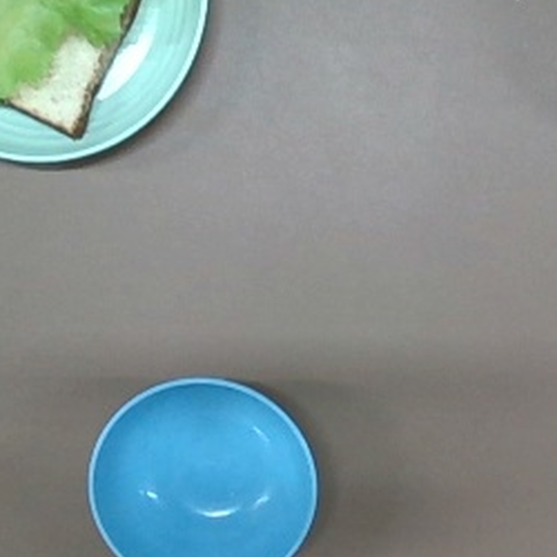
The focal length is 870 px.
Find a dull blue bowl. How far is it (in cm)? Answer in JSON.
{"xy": [203, 486], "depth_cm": 55.8}
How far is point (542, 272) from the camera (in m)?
0.542
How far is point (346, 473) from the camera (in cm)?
56.5
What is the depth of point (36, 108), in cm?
49.2
